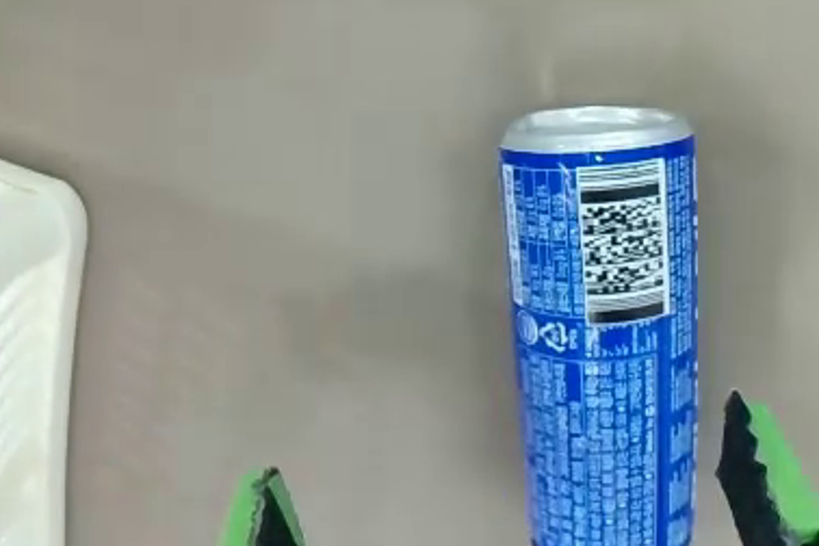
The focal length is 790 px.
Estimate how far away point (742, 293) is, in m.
0.238
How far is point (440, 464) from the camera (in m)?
0.263
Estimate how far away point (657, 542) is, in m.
0.208
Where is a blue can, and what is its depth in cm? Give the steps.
Location: (605, 347)
Edge pixels: (514, 352), (695, 340)
Apparent span = √((695 - 514)² + (352 - 340)²) = 181 px
Physical span ≈ 4.8 cm
Depth = focal length · physical span / apparent span = 790 · 4.8 / 181 = 21.0 cm
